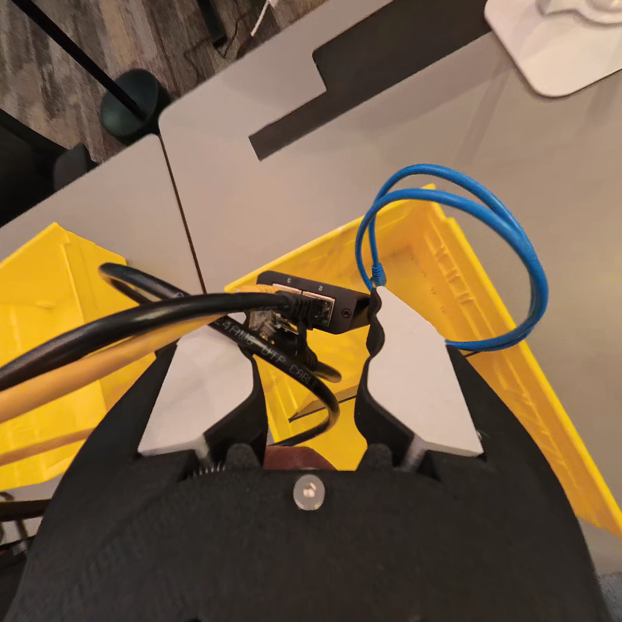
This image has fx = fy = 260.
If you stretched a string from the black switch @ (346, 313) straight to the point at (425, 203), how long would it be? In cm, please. 16.8 cm.
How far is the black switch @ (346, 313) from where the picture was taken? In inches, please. 5.1 in.
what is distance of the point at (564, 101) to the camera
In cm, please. 29.4 cm.
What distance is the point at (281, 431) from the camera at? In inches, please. 9.7 in.
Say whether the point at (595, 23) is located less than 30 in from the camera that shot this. Yes.
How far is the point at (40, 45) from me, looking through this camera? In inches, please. 66.7 in.
